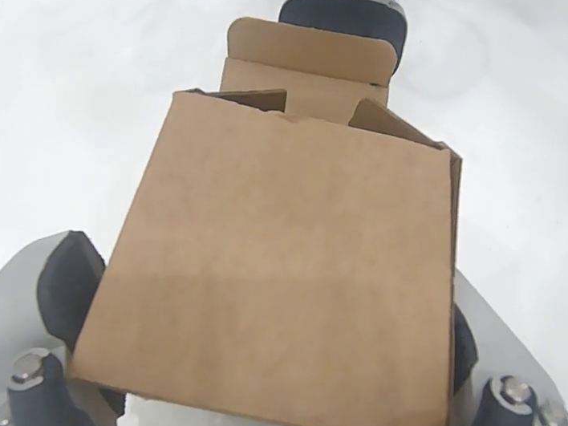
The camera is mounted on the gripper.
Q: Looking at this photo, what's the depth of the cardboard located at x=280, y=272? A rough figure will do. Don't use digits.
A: Nine centimetres.
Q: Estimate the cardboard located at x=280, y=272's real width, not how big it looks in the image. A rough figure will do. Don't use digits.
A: Eight centimetres.
